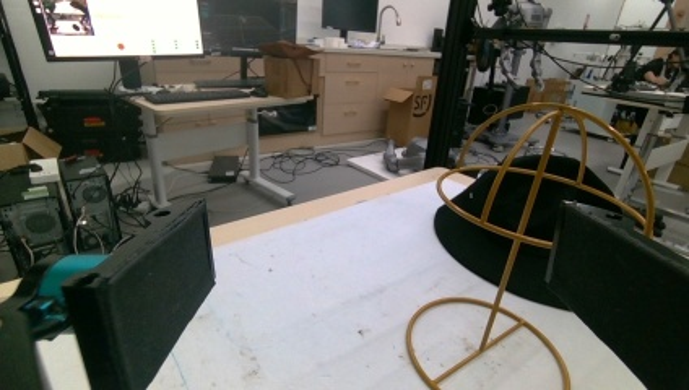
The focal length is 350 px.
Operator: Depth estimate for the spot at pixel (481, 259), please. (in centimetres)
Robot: 52.0 cm.
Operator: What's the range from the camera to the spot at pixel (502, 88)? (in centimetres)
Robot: 365.2 cm.
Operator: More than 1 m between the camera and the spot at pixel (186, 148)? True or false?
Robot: True.
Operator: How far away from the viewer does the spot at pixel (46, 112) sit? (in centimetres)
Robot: 235.8 cm.
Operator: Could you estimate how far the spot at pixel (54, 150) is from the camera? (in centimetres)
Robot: 225.7 cm.
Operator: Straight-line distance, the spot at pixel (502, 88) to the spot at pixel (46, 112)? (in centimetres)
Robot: 391.8 cm.
